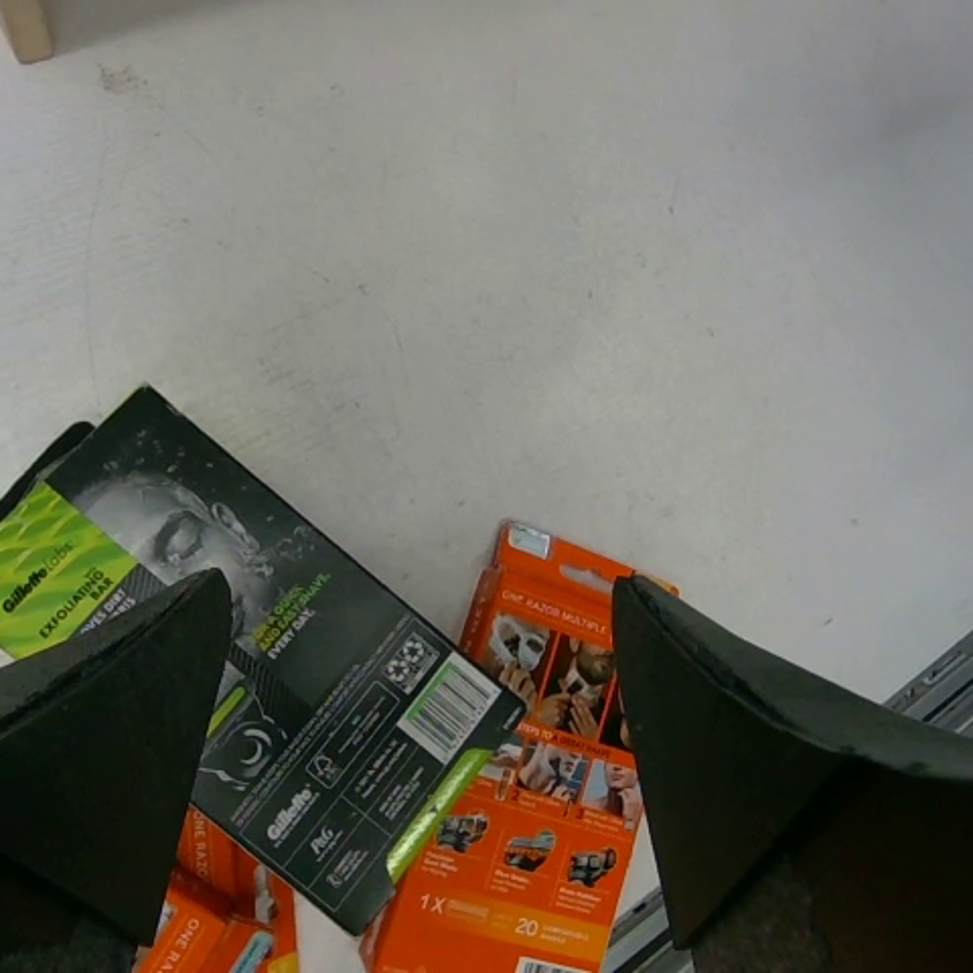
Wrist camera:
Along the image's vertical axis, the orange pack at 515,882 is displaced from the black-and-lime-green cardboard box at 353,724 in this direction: down.
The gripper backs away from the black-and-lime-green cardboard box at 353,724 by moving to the right.
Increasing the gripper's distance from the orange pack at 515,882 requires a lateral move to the left.
